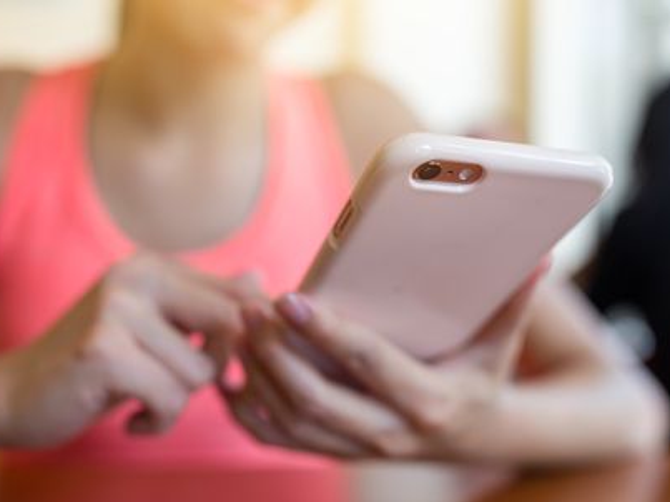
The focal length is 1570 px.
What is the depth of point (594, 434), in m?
0.648
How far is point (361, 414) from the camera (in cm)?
54.9
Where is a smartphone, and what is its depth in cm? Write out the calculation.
Location: (448, 233)
Opposite edges: (318, 300), (597, 157)
Apparent size = √((597 - 318)² + (300 - 157)²) = 314 px
Physical size ≈ 9.8 cm
Depth = focal length · physical size / apparent size = 1570 · 9.8 / 314 = 49.0 cm
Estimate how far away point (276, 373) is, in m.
0.535
